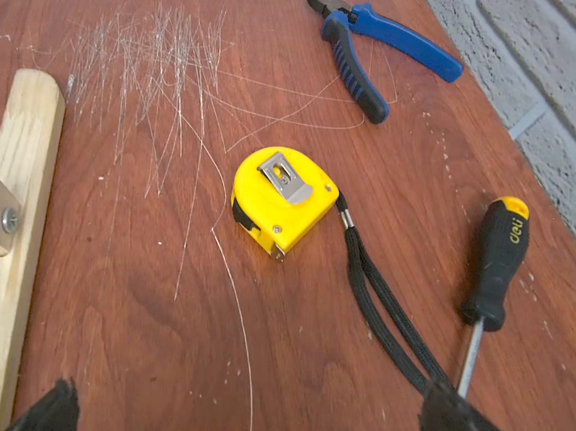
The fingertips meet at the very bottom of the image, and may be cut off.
The arm brings its fingertips to the yellow tape measure seen at [282, 203] by translating the gripper 1.6 cm to the right, 0.2 cm up and 11.3 cm forward.
Measured at the fingertips, my distance to the black screwdriver seen at [495, 262] is 18.9 cm.
